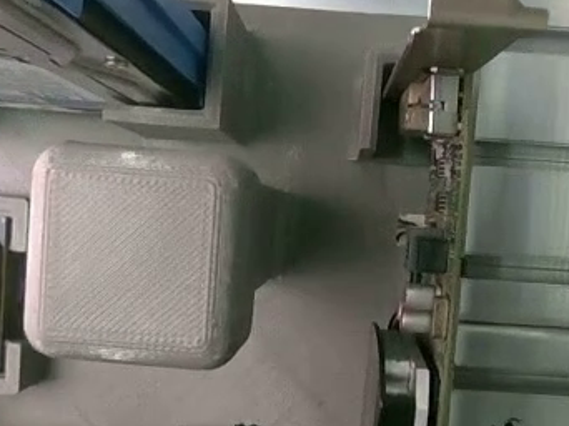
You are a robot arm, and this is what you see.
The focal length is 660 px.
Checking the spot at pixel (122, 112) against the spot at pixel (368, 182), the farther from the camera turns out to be the spot at pixel (368, 182).
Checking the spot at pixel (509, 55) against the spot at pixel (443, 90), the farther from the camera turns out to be the spot at pixel (509, 55).
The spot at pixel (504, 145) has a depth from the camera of 0.222 m.
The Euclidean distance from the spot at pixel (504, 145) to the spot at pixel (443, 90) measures 0.093 m.
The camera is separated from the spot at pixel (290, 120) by 0.223 m.
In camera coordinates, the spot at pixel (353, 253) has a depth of 0.220 m.
